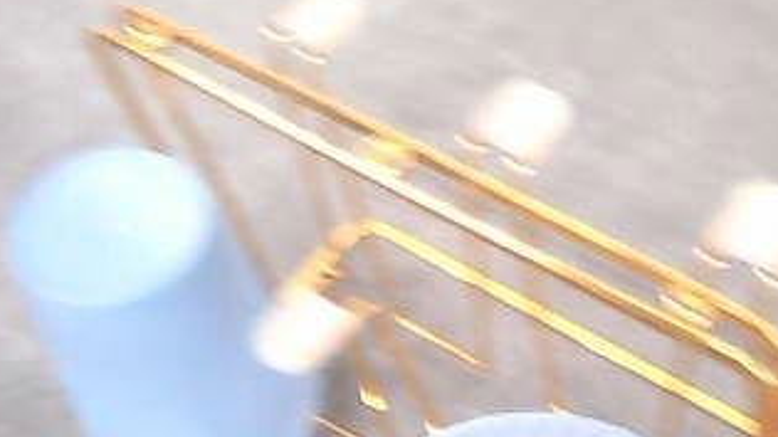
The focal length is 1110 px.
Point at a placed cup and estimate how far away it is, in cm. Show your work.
Location: (137, 277)
Edge pixels: (62, 381), (253, 272)
Span in the image = sqrt((253 - 62)^2 + (381 - 272)^2) = 220 px
Real span: about 6.5 cm
Distance = focal length * real span / span in the image = 1110 * 6.5 / 220 = 32.8 cm
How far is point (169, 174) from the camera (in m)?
0.33
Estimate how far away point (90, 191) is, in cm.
32.9
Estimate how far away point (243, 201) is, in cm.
51.3
